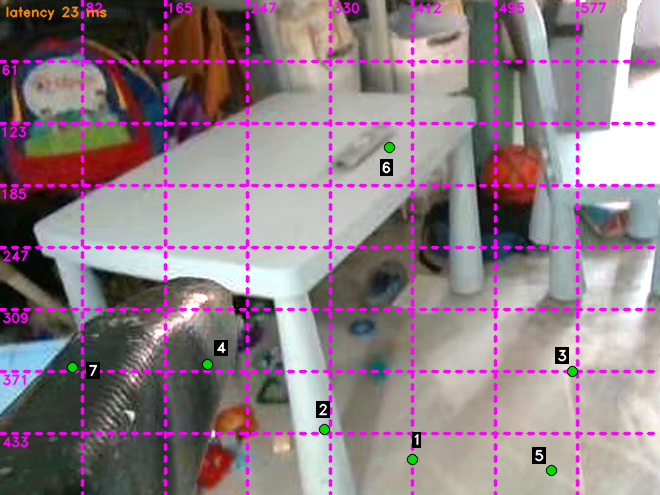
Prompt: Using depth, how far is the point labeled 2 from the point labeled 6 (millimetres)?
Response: 485 mm

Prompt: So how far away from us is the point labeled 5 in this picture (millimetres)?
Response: The camera is 1012 mm from the point labeled 5.

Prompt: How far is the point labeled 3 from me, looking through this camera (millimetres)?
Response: Approximately 1182 mm.

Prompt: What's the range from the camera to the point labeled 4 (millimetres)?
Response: The depth is 93 mm.

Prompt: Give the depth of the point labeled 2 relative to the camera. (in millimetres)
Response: That's 946 mm.

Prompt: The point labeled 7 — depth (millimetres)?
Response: About 72 mm.

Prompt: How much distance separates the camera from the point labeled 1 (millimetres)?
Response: Looks like 1079 mm.

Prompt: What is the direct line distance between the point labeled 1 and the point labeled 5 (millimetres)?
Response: I'd say 221 mm.

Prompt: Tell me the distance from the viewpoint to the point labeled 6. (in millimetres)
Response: Maybe 1160 mm.

